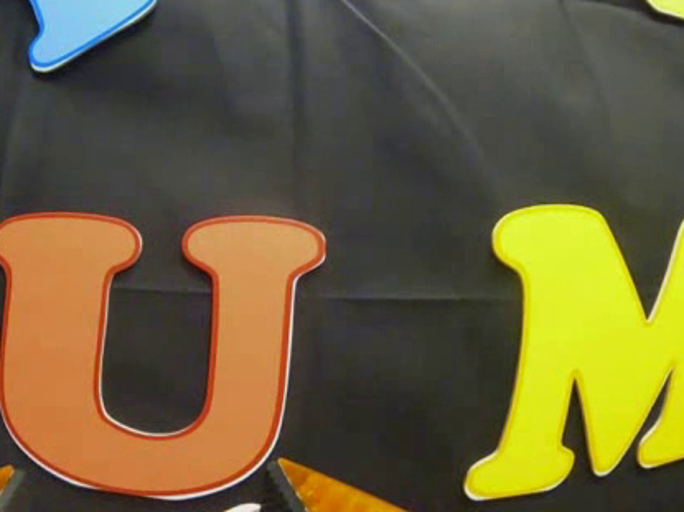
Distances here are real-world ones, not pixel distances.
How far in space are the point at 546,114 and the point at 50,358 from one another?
1.728 ft

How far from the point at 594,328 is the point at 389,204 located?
0.233 meters

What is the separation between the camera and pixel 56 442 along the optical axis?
1.173 ft

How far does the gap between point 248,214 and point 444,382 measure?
233 mm

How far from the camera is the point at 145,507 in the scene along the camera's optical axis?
367mm

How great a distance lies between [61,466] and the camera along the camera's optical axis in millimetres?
354

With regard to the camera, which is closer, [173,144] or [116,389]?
[116,389]

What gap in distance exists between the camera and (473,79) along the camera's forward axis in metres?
0.493

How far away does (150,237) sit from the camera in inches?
16.56

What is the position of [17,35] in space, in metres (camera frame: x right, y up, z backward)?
(-0.339, 0.287, -0.454)

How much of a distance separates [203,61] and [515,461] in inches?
20.43

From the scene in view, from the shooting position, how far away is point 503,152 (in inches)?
18.78

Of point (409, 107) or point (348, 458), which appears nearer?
point (348, 458)

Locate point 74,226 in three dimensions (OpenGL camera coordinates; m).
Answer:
(-0.225, 0.029, -0.404)

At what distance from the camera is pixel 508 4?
1.694ft

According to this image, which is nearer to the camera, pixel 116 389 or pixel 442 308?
pixel 116 389

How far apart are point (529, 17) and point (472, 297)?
0.356 m

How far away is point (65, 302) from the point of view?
38.7 cm

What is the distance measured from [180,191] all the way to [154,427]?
0.230m

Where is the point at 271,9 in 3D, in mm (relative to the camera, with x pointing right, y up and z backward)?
(-56, 296, -502)

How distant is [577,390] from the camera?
0.439 metres
